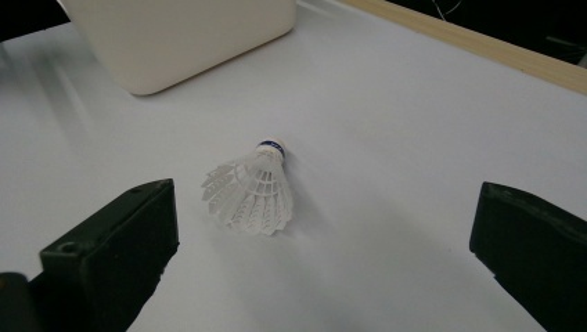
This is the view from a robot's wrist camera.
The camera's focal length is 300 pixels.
Distance of the surface at <302, 105> from the lens?
A. 12.3 inches
B. 37.6 inches
C. 25.9 inches
D. 17.8 inches
Answer: A
Distance of the surface at <244, 282> from the lens?
A. 7.7 inches
B. 12.8 inches
Answer: A
Distance of the surface at <62, 148> from the lens?
A. 18.1 inches
B. 11.5 inches
Answer: B
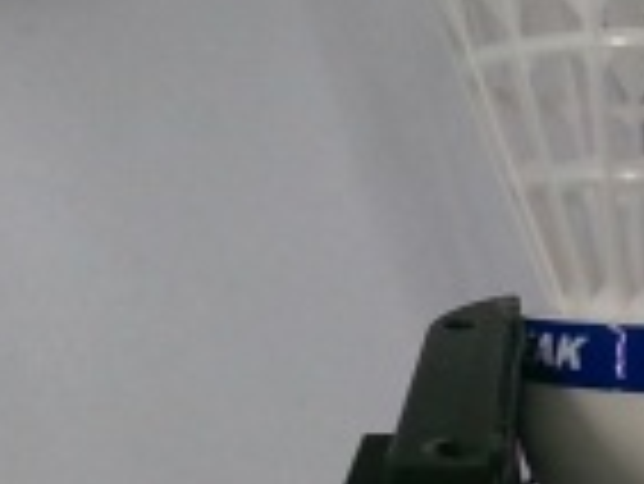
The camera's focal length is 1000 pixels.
Distance of the surface at <381, 367> from the lens?
A. 5.8 inches
B. 9.5 inches
Answer: A
Distance of the surface at <194, 93> from the lens?
A. 6.7 inches
B. 3.1 inches
Answer: A
Distance of the surface at <408, 417> from the lens?
A. 6.7 inches
B. 3.1 inches
C. 14.5 inches
Answer: B
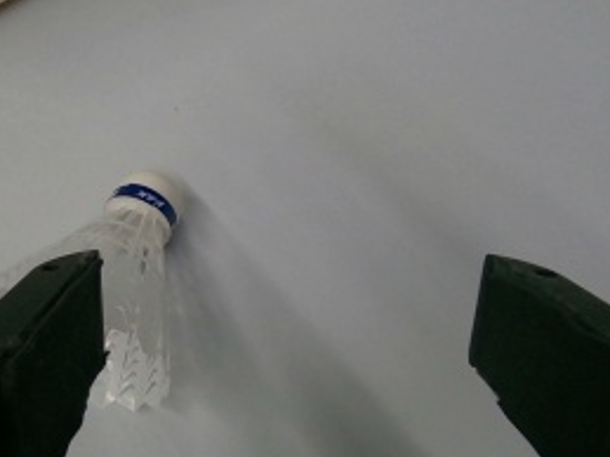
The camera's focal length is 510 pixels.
Distance of the surface at <95, 114> from the lens?
A. 8.8 inches
B. 6.0 inches
Answer: A
Distance of the surface at <335, 203> from the lens?
A. 3.9 inches
B. 15.5 inches
C. 2.0 inches
D. 7.8 inches
Answer: D
Distance of the surface at <55, 133> from the lens?
A. 13.1 inches
B. 19.8 inches
C. 5.7 inches
D. 8.6 inches
Answer: D
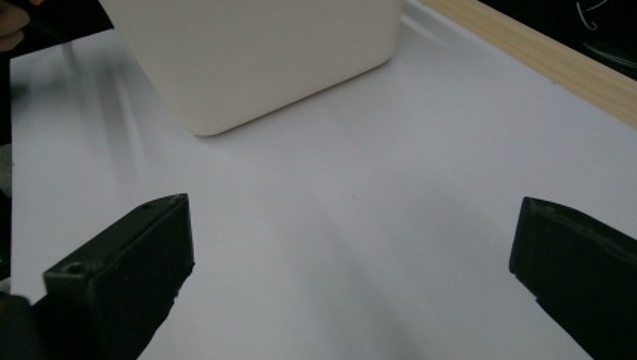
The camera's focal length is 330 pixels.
Distance of the surface at <520, 68> from the lens?
A. 13.6 inches
B. 56.1 inches
C. 6.7 inches
D. 27.6 inches
Answer: A
Distance of the surface at <556, 296> from the lens?
A. 3.0 inches
B. 4.3 inches
C. 6.2 inches
D. 8.9 inches
Answer: A
Distance of the surface at <278, 311> from the lens?
A. 8.5 inches
B. 13.5 inches
C. 3.4 inches
D. 5.3 inches
Answer: A
